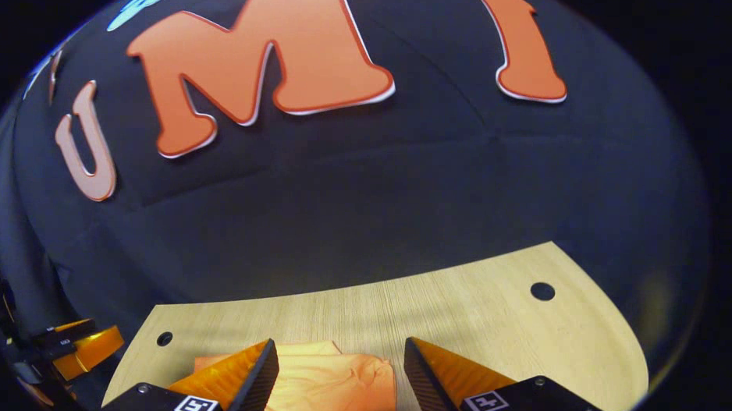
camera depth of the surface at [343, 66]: 26.5 cm
